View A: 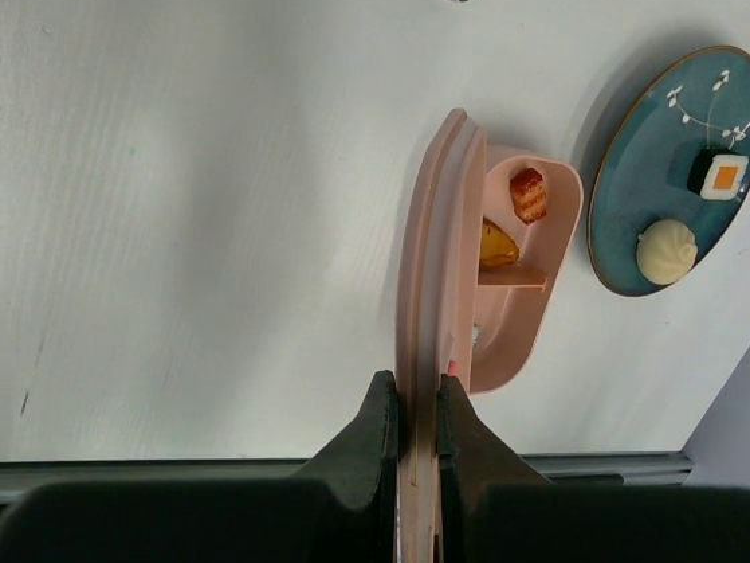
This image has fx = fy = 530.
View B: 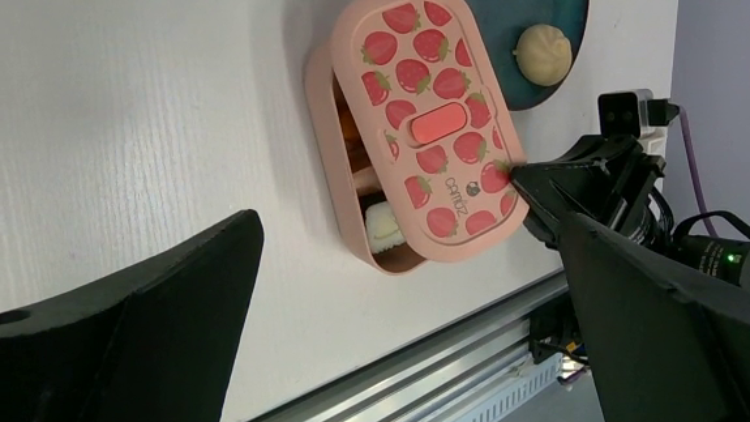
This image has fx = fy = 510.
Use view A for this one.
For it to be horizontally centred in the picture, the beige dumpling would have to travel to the left.
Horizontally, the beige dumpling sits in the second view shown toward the right.
